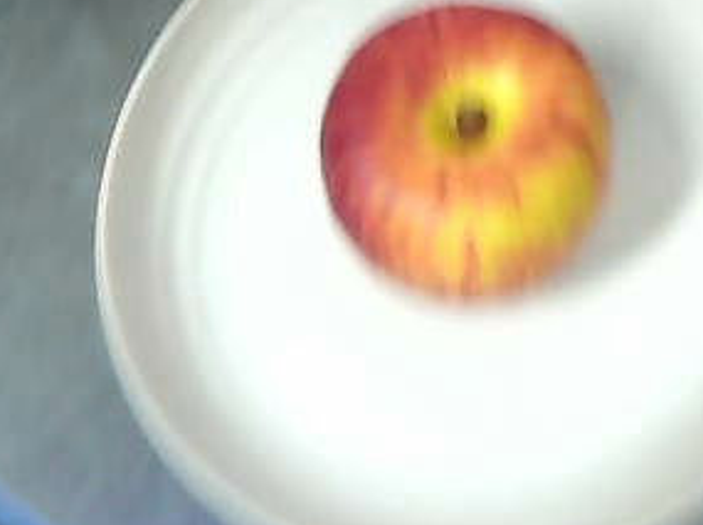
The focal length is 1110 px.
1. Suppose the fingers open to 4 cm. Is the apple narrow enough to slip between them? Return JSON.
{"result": false}
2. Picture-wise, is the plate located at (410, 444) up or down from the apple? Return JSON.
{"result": "down"}
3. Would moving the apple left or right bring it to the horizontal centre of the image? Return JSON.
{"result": "left"}
